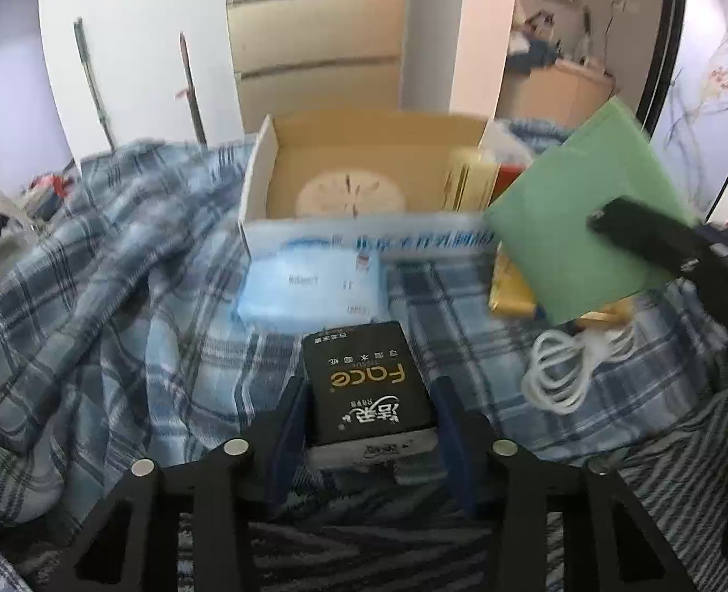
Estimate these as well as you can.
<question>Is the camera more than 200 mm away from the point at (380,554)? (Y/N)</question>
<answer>N.</answer>
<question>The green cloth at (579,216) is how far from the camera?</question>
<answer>109 mm.</answer>
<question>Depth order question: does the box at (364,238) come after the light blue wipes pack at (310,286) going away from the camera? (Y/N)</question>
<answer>Y.</answer>
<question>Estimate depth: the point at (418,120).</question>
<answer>309 mm.</answer>
